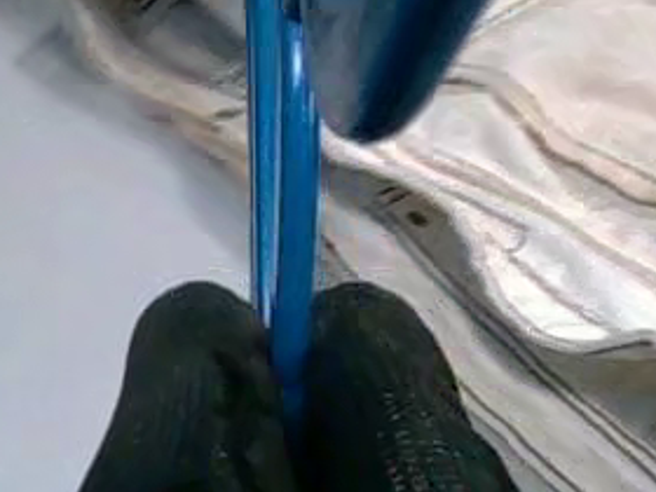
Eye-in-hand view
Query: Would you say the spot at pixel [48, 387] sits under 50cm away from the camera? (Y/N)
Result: Y.
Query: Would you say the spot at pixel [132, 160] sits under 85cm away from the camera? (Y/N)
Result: Y.
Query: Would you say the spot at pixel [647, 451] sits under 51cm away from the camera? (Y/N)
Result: Y.
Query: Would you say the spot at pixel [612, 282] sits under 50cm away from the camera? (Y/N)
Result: Y.
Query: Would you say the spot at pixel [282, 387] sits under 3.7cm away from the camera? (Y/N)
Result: N.
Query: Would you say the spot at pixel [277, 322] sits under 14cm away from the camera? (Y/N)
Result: Y.
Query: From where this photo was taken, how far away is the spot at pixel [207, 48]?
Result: 41.1cm.
